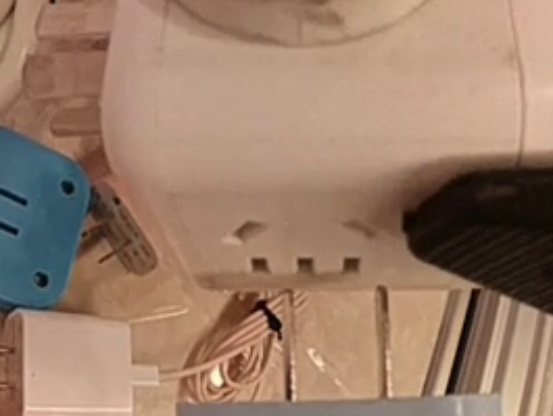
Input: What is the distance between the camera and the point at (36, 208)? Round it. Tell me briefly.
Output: Approximately 0.27 m.
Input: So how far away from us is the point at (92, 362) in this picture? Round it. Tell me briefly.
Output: Around 0.26 m.
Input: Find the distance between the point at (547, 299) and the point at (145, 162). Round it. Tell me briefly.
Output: Around 0.05 m, point to point.
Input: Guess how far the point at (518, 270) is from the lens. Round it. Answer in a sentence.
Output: It's roughly 0.08 m from the lens.
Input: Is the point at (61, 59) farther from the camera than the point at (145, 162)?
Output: yes
